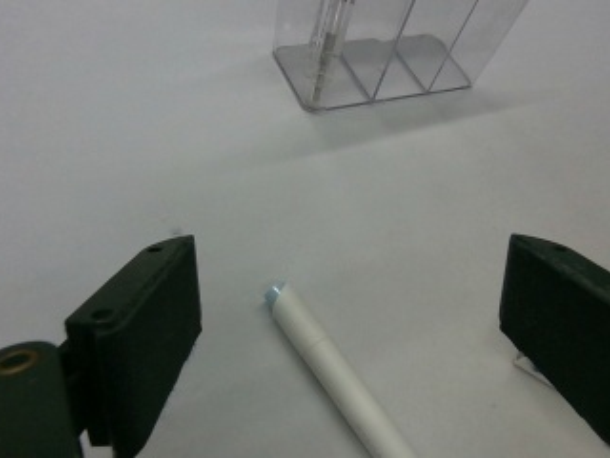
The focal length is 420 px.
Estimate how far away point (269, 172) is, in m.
0.20
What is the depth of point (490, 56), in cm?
25.9
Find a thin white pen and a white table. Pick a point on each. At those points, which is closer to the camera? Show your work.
Thin white pen: pixel (334, 373), depth ≈ 15.0 cm
White table: pixel (58, 124), depth ≈ 19.4 cm
Comparison: 15.0 < 19.4
Closer: thin white pen
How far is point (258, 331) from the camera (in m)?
0.16
